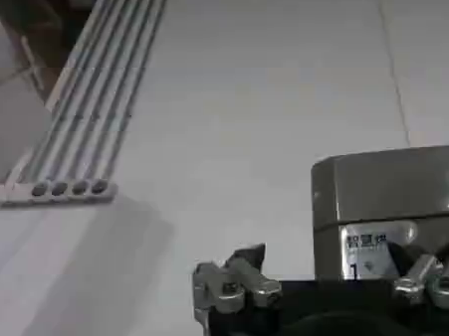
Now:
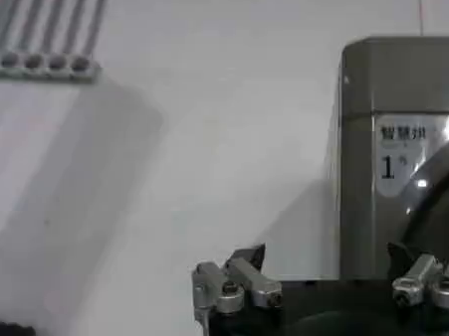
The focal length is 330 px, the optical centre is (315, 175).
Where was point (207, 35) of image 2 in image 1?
[211, 149]
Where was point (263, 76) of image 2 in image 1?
[262, 180]
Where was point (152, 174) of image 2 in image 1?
[159, 285]
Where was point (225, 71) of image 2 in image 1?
[228, 179]
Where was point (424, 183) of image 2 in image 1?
hidden
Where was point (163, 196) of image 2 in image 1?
[169, 307]
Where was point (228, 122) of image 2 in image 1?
[231, 227]
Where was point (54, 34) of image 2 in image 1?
[79, 163]
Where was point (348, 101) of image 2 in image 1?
[319, 214]
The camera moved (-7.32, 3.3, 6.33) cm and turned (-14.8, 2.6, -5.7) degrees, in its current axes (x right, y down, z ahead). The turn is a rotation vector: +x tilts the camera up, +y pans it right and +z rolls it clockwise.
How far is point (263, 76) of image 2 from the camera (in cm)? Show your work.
In image 1: (262, 180)
Lens distortion: small
Corrected for the turn = (262, 180) rotated by (14.8, -2.6, 5.7) degrees = (249, 87)
Disparity in x = 249 - 263 = -14 px
Pixels from centre = 249 - 315 = -66 px
Depth = (focal length * move right - pixels from centre * move ahead) / disparity = (330 * (-7.32) - (-66) * 6.33) / (-14) = (-2415.6 - (-417.78)) / (-14) = -1997.82 / (-14) = 142.7 cm
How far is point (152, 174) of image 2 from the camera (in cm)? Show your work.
In image 1: (159, 285)
Lens distortion: small
Corrected for the turn = (159, 285) rotated by (14.8, -2.6, 5.7) degrees = (142, 181)
Disparity in x = 142 - 152 = -10 px
Pixels from centre = 142 - 315 = -173 px
Depth = (focal length * move right - pixels from centre * move ahead) / disparity = (330 * (-7.32) - (-173) * 6.33) / (-10) = (-2415.6 - (-1095.09)) / (-10) = -1320.51 / (-10) = 132.1 cm
